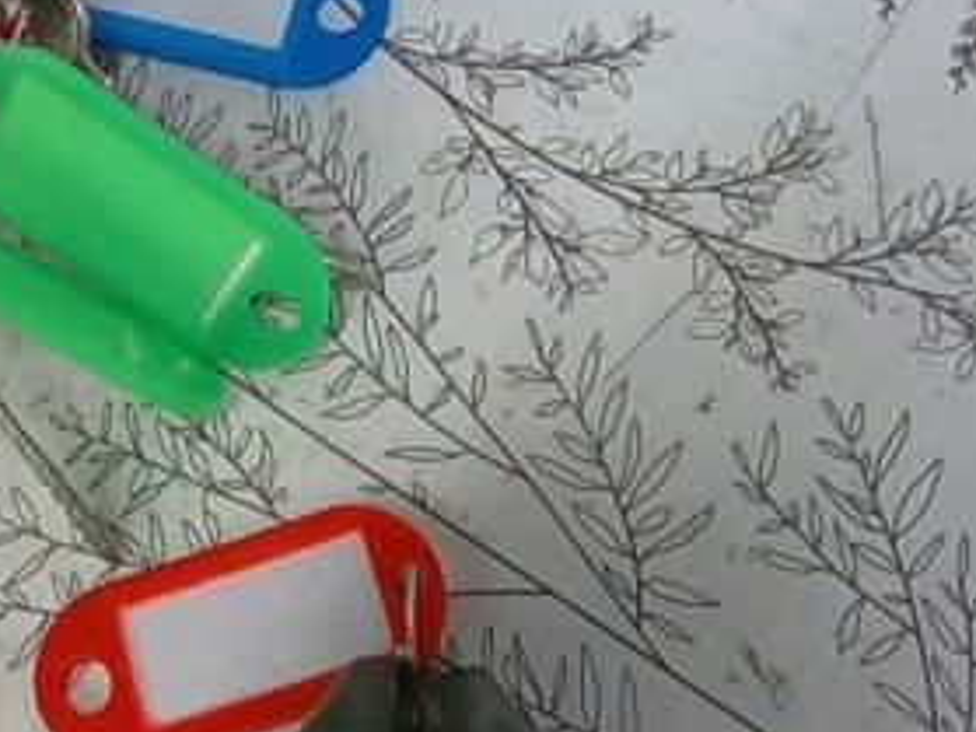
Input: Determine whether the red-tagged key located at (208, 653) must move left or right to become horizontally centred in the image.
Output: right
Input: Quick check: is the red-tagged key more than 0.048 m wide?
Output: No
